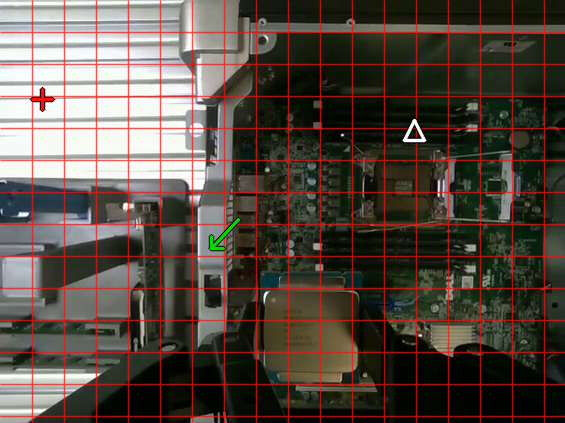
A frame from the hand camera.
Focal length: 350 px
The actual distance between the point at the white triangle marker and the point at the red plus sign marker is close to 15.6 inches.
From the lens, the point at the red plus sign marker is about 14.7 inches away.
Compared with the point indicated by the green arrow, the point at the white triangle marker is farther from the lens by 5.7 inches.
